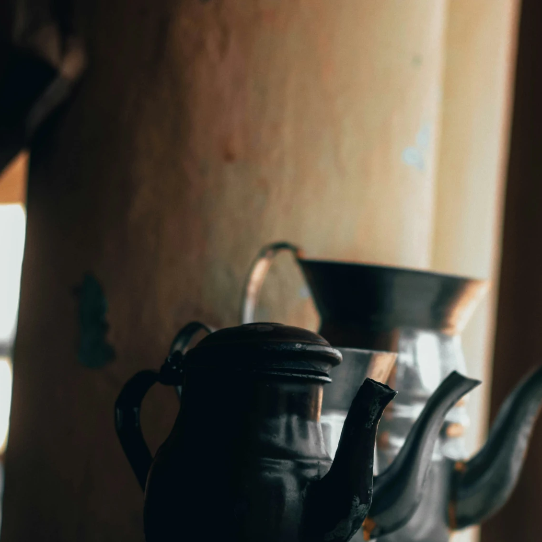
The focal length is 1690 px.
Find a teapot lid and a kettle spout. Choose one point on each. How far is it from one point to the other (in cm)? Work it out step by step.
Teapot lid: at (268, 351), depth: about 103.7 cm
Kettle spout: at (344, 478), depth: about 101.8 cm
Offset in the image plane: about 9.0 cm
Depth offset = 103.7 - 101.8 = 1.9 cm
Distance = sqrt(offset in the image plane^2 + depth offset^2) = sqrt(9.0^2 + 1.9^2) = 9.2 cm
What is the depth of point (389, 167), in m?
1.374
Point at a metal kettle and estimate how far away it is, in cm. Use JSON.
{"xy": [417, 377], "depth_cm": 121.3}
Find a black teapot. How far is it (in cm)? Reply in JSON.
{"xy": [253, 456], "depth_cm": 102.8}
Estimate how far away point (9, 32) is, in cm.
132.3
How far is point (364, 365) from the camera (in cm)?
113.3
